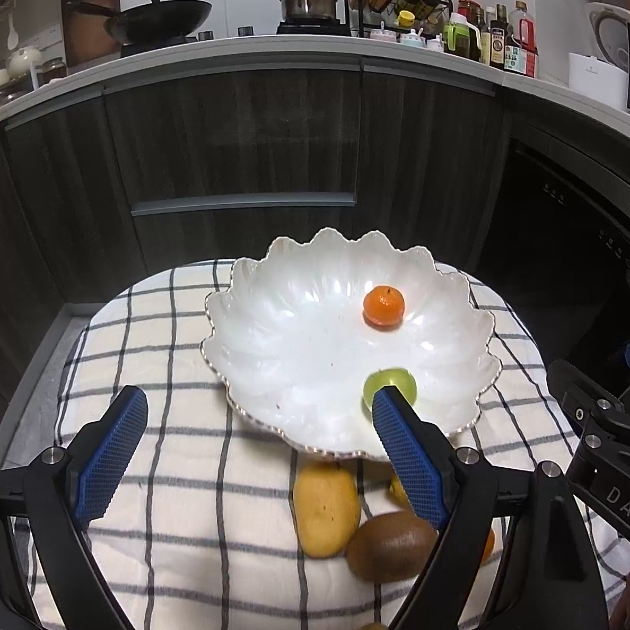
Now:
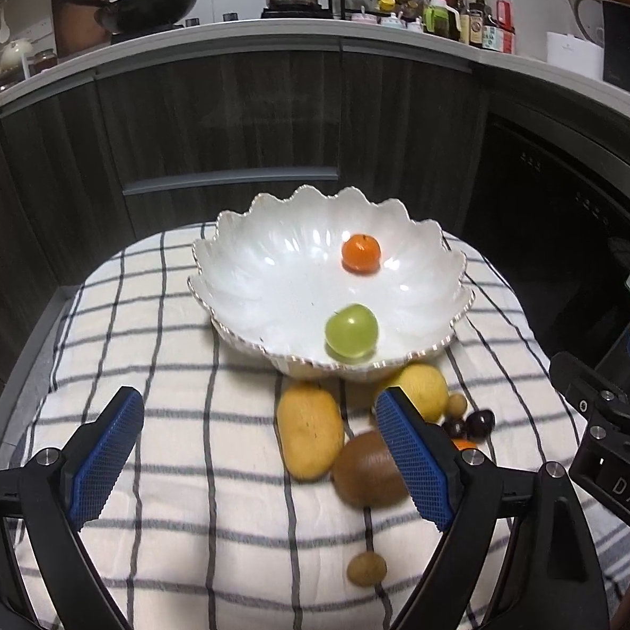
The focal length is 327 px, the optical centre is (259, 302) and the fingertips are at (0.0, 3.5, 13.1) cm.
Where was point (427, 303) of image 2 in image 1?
[451, 365]
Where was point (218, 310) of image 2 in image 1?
[232, 375]
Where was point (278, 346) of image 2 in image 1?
[295, 417]
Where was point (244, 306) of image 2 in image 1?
[260, 366]
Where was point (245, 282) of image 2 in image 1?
[262, 338]
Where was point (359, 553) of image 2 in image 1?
[367, 623]
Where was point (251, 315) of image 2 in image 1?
[267, 377]
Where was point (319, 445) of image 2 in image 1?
[335, 527]
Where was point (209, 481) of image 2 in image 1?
[222, 553]
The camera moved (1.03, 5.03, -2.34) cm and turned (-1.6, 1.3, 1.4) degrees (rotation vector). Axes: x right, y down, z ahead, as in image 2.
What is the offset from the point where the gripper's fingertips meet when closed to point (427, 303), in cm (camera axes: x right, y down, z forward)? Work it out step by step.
Same point in image 1: (451, 365)
Lens distortion: too large to triangulate
Depth by eye: about 31.8 cm
Right of the camera: about 18.0 cm
Down from the camera: about 0.1 cm
Offset = (right, down, depth) - fingertips = (18.0, 0.1, 31.8) - (0.0, 3.5, 13.1) = (18.0, -3.4, 18.7) cm
Between the fingers? no
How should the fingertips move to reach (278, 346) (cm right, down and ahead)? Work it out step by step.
Same point in image 1: (295, 417)
Lens distortion: small
With the camera's turn undone = (295, 417) rotated by (1.6, -1.3, -1.4) degrees = (290, 406)
Shift in y = 406 - 346 = 60 px
Pixels from centre = 406 - 302 = 104 px
Depth = (focal length * move down - pixels from centre * move ahead) / shift = (327 * 5.03 - 104 * (-2.34)) / 60 = (1644.81 - (-243.36)) / 60 = 1888.17 / 60 = 31.5 cm
Right of the camera = (x - centre x) * depth / focal length = (278 - 259) * 31.5 / 327 = 1.8 cm
Down from the camera = (y - centre y) * depth / focal length = (346 - 302) * 31.5 / 327 = 4.2 cm
Offset = (right, down, depth) - fingertips = (1.8, 4.2, 31.5) - (0.0, 3.5, 13.1) = (1.8, 0.7, 18.4) cm
Between the fingers? no
